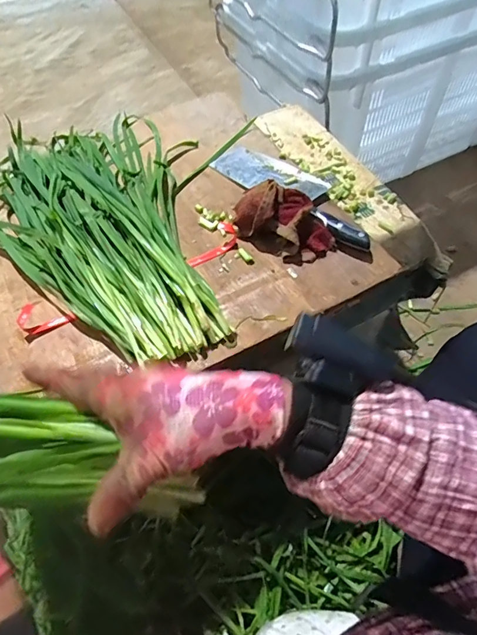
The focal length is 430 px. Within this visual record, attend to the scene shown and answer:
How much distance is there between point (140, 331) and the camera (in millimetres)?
467

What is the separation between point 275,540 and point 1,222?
58.4cm

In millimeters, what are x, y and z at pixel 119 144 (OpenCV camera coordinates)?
(-197, -287, 718)

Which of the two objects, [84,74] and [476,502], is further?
[84,74]

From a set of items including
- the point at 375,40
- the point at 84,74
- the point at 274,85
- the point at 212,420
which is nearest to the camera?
the point at 212,420

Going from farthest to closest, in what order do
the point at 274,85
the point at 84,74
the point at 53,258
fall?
the point at 84,74 → the point at 274,85 → the point at 53,258

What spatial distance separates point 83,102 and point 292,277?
56.82 inches

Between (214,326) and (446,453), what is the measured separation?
0.28m

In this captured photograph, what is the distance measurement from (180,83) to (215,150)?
3.739 ft

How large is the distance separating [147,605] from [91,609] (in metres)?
0.08

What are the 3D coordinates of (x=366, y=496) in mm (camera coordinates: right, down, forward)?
(80, 112, 272)

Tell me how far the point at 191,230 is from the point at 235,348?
0.652ft

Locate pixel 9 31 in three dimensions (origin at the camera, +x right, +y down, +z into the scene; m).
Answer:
(-1.024, -1.275, 1.939)

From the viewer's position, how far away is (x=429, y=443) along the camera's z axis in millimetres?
273

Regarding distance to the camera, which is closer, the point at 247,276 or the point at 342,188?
the point at 247,276

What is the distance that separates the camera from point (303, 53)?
84.5 centimetres

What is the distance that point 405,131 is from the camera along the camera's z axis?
1140 mm

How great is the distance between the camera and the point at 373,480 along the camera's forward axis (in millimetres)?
268

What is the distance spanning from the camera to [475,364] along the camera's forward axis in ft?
1.59

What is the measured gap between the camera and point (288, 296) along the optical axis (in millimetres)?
521

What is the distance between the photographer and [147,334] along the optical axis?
46.8cm

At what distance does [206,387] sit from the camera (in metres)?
0.28

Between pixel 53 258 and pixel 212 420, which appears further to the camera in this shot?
pixel 53 258
